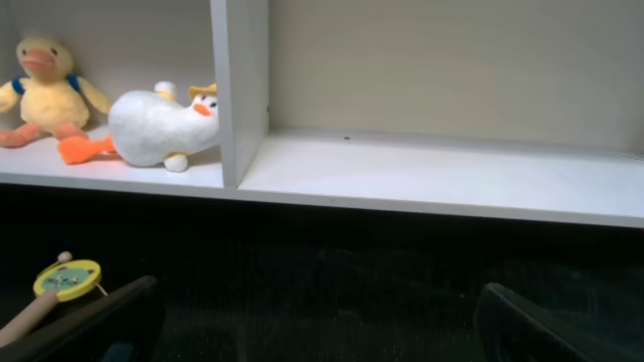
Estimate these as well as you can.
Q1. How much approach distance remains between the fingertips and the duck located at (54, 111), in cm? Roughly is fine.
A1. 29

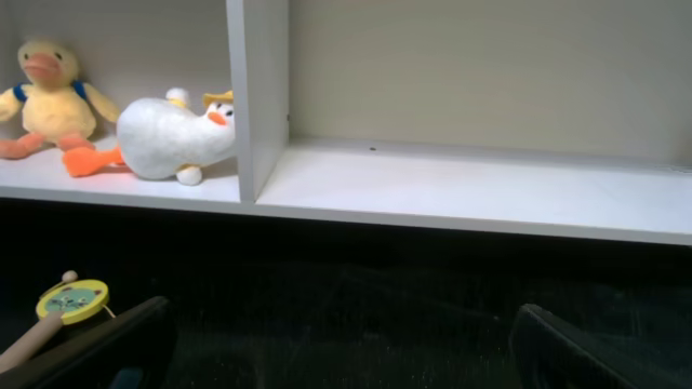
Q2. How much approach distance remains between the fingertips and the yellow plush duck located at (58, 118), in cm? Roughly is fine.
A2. 29

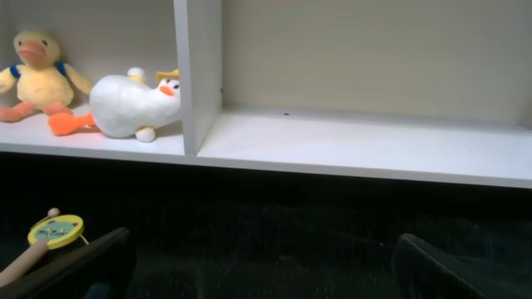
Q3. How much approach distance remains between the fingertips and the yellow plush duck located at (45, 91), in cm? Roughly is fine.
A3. 29

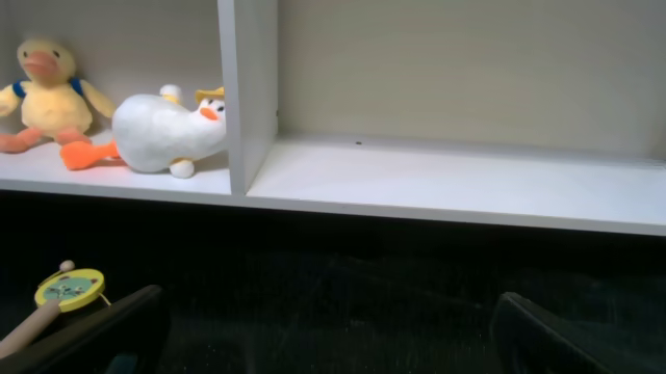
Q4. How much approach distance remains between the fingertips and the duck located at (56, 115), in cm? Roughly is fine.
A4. 29

